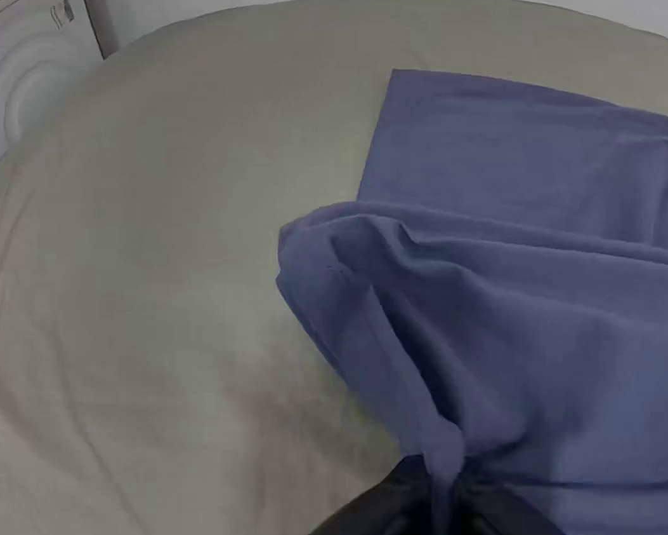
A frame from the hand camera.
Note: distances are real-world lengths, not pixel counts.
Euclidean the point at (141, 157)–the point at (222, 63) - 20.6 centimetres
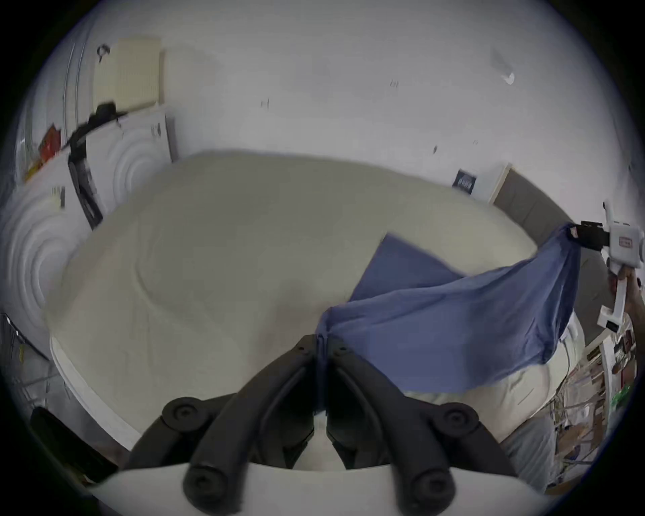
Euclidean the point at (298, 99)–the point at (360, 249) - 87.8 centimetres
